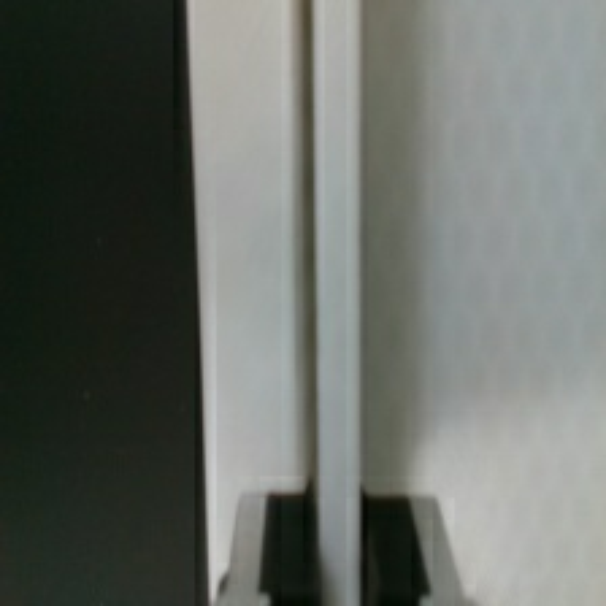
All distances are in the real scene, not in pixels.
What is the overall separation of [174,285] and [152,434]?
2.8 centimetres

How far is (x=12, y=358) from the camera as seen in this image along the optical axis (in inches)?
5.42

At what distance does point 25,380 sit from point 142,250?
0.05m

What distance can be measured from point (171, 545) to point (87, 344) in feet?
0.14

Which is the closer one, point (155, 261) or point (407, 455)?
point (407, 455)

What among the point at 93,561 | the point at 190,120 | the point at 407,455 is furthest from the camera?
the point at 93,561

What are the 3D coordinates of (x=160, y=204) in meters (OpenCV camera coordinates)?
(-0.042, -0.015, 0.123)

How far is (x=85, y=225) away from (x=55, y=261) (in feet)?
0.04

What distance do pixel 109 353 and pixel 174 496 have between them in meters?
0.03

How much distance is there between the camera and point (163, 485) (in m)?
0.13

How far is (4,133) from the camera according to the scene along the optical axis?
130mm

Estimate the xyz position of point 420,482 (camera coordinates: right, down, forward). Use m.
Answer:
(0.022, 0.021, 0.084)

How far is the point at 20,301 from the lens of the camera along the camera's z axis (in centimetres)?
13.5

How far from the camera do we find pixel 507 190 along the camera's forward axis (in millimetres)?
77

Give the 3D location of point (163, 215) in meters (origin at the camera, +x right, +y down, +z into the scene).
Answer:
(-0.041, -0.013, 0.123)

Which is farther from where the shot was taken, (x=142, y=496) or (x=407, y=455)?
(x=142, y=496)

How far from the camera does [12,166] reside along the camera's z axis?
13.0cm

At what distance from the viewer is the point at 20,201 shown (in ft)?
0.43

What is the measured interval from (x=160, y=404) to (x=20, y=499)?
5.7cm

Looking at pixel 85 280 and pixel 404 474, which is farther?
pixel 85 280

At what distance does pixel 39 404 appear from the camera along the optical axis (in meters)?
0.14

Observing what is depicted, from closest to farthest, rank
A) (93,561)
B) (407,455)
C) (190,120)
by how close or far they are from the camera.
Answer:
(407,455), (190,120), (93,561)

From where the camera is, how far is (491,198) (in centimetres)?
7.7
